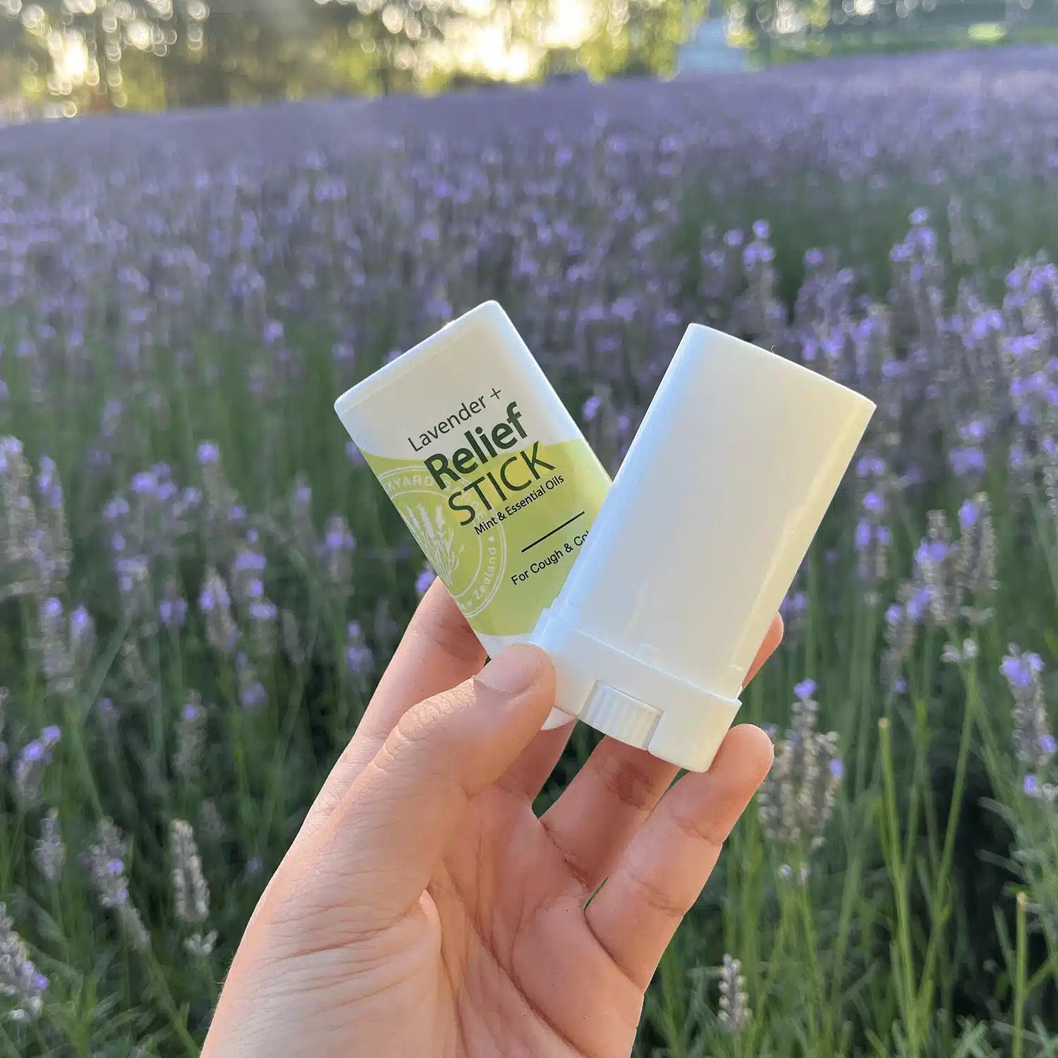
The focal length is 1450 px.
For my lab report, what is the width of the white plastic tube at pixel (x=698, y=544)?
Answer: approximately 1.4 inches
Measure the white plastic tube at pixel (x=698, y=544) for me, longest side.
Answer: approximately 2.8 inches
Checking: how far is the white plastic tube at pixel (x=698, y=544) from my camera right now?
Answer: approximately 9.8 inches
